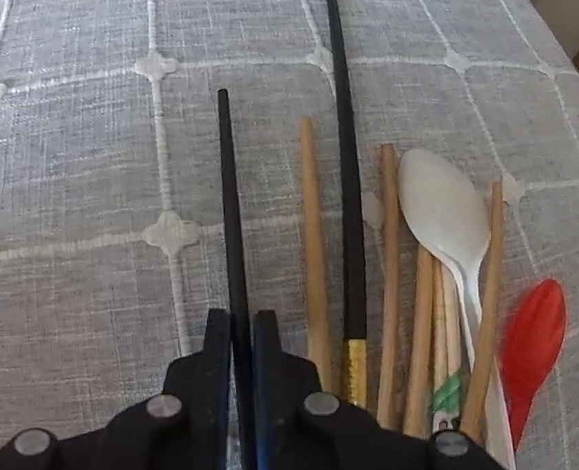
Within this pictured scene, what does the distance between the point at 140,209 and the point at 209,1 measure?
106mm

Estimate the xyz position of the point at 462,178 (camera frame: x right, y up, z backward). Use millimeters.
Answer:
(68, 21, -155)

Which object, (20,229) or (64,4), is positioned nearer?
(20,229)

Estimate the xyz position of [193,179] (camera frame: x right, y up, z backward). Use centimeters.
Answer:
(-3.3, 1.9, -14.2)

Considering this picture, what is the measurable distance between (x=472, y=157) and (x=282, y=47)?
0.312 ft

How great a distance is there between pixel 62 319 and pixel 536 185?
8.01 inches

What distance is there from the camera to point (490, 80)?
0.191m

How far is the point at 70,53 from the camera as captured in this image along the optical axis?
147mm

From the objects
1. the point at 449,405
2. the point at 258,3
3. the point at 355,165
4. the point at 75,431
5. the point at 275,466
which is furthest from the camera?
the point at 258,3

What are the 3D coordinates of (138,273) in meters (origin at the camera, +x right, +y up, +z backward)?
(-0.048, -0.013, -0.128)

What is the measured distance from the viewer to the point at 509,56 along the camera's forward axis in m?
0.202

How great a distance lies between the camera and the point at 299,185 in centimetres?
15.0

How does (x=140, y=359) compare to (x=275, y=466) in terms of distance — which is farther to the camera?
(x=140, y=359)

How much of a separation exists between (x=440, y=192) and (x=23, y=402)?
160 millimetres

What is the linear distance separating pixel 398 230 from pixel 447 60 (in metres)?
0.101

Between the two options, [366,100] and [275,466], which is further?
[366,100]

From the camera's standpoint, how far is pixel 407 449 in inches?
2.73

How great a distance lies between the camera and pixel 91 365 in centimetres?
11.5

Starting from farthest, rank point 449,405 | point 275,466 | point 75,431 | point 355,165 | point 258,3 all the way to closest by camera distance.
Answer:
point 258,3 → point 355,165 → point 449,405 → point 75,431 → point 275,466

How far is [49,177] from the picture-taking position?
13.0 cm

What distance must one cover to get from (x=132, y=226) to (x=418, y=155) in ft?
0.361

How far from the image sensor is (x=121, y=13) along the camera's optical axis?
0.159 meters

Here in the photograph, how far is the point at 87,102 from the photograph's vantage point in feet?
0.466
